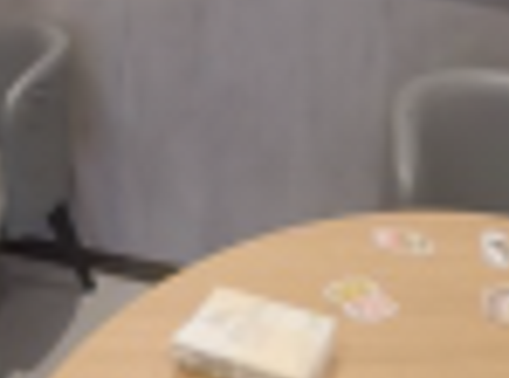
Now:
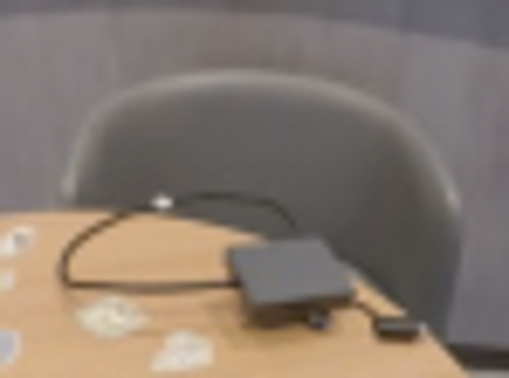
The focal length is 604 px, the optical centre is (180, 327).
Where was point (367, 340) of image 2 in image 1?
out of view
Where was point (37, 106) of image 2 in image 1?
[293, 79]
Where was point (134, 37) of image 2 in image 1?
[406, 21]
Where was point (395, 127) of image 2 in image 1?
out of view
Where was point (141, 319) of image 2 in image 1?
out of view
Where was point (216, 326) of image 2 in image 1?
out of view
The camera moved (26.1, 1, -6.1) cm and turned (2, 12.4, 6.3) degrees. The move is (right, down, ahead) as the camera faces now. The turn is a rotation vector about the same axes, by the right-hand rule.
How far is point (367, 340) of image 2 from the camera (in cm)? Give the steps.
Match in image 1: out of view, so can't triangulate
Depth ≈ 36.4 cm
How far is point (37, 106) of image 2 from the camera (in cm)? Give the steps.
Match in image 1: (293, 79)
Lens distortion: too large to triangulate
Depth ≈ 136.1 cm
